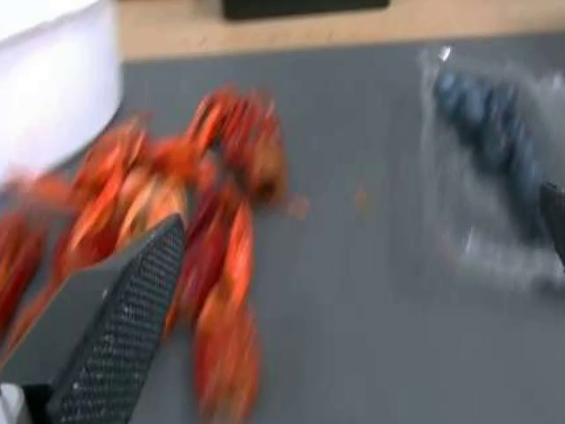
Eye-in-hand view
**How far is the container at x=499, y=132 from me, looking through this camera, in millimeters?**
Looks like 304 millimeters.

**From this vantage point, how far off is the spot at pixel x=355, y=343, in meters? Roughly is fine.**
The spot at pixel x=355, y=343 sits about 0.23 meters away.

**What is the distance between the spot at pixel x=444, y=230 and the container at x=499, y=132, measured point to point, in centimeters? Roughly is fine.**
Roughly 8 centimeters in a straight line.

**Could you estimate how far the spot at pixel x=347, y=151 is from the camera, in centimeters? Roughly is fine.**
Looks like 34 centimeters.

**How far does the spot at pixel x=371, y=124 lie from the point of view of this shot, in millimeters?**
The depth is 365 millimeters.

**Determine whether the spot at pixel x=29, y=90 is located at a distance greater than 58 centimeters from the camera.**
No.

